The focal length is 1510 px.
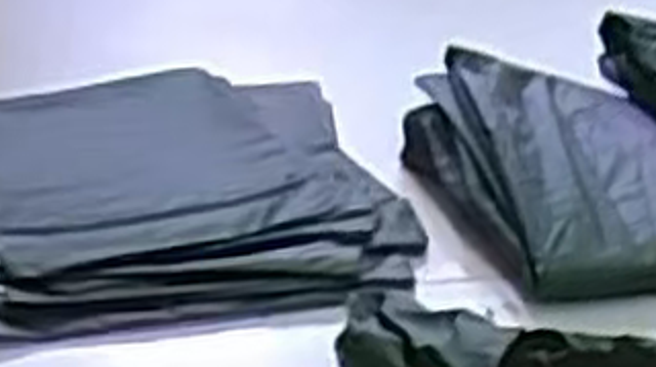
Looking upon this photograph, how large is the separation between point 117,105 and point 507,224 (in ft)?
1.18

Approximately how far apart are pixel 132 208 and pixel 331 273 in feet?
0.58

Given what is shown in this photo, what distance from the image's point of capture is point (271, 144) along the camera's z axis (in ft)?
3.90

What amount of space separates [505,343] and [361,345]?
0.08m

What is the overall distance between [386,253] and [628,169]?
0.19 meters

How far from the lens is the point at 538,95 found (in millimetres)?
1188

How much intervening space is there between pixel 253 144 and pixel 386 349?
41.4cm

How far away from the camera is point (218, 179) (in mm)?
1139

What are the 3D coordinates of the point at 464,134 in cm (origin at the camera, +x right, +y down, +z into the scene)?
(10.3, -3.7, 116.8)

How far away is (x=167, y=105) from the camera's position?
121.3 centimetres

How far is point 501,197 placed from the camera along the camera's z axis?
1.07 meters

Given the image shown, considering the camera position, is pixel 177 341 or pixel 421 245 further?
pixel 421 245

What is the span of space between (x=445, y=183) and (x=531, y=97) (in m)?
0.10

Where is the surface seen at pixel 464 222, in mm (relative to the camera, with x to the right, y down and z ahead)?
(93, 27, 1060)

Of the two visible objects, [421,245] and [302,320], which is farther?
[421,245]

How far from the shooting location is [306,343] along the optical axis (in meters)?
0.91

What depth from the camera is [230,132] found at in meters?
1.20

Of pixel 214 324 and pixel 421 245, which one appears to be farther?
pixel 421 245

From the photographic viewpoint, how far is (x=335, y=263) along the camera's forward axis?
38.99 inches

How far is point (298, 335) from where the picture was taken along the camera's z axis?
3.038 feet

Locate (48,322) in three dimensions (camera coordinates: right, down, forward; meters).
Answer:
(-0.173, 0.087, 0.927)
